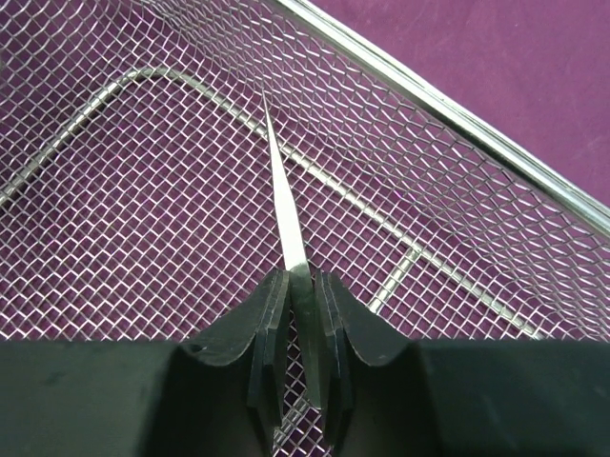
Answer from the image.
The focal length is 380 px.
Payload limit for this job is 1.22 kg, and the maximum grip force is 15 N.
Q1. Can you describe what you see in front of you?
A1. I see a slim, silver metal tool with a sharp tip between my two dark gripper fingers. Around it is a wire mesh basket with thicker metal rods and a shiny rim. A purple surface shows beneath and beyond the basket.

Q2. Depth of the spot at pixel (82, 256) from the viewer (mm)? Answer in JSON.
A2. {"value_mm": 158}

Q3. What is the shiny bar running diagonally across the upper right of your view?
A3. It is the metal rim of a wire mesh basket.

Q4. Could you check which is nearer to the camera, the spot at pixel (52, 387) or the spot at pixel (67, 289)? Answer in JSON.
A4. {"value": "spot at pixel (52, 387)"}

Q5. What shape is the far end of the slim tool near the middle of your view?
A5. Pointed

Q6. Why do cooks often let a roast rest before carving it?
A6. Resting helps the meat hold on to more of its juices when it is cut.

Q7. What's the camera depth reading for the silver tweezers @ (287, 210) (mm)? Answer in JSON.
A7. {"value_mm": 152}

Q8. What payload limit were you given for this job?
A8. The payload limit for this job is 1.22 kg.

